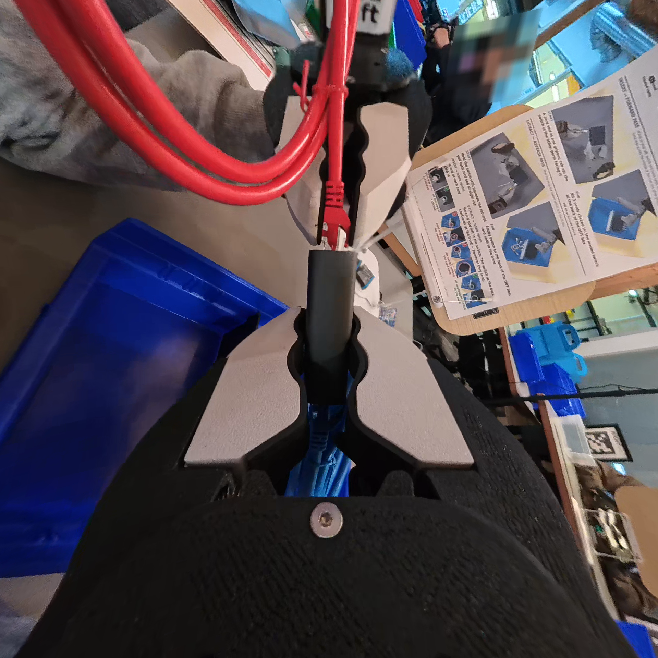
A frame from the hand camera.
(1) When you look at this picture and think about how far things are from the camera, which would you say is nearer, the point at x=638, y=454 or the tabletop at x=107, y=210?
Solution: The tabletop at x=107, y=210.
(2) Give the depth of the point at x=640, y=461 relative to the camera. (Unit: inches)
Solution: 100.1 in.
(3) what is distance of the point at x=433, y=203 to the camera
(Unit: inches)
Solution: 19.4 in.
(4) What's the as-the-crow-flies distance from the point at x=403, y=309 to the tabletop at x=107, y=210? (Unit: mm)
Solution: 657 mm.
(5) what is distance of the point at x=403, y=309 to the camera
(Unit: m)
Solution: 0.772 m.
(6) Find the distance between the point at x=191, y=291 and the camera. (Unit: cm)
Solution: 27.9 cm.
